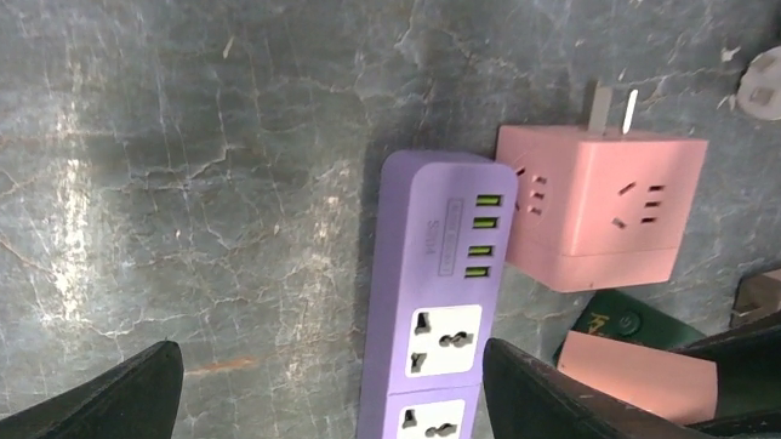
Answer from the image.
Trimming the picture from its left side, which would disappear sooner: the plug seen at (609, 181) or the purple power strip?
The purple power strip
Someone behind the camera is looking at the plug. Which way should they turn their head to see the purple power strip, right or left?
Left
